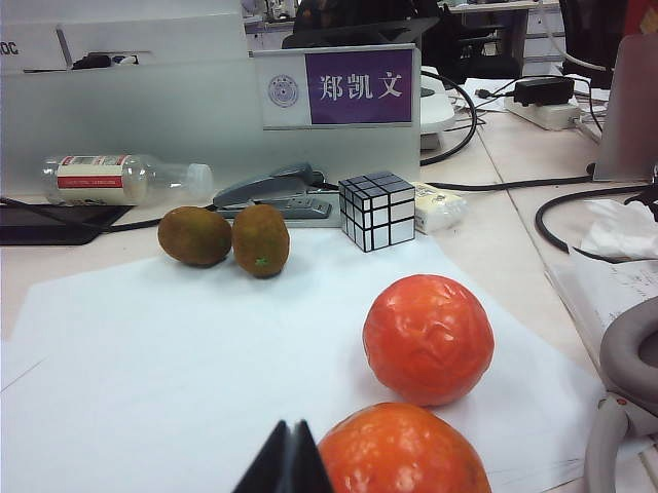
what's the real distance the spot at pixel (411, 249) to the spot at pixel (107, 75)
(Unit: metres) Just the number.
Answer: 0.430
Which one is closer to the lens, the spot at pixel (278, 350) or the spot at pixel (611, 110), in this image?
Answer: spot at pixel (278, 350)
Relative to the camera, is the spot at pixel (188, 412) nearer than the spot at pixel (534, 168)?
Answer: Yes
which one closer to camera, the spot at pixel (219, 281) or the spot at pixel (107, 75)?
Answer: spot at pixel (219, 281)
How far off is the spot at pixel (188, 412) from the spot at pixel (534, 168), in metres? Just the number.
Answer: 0.520
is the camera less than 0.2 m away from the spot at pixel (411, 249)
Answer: No
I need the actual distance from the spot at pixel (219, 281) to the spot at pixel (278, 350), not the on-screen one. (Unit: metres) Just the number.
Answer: 0.118
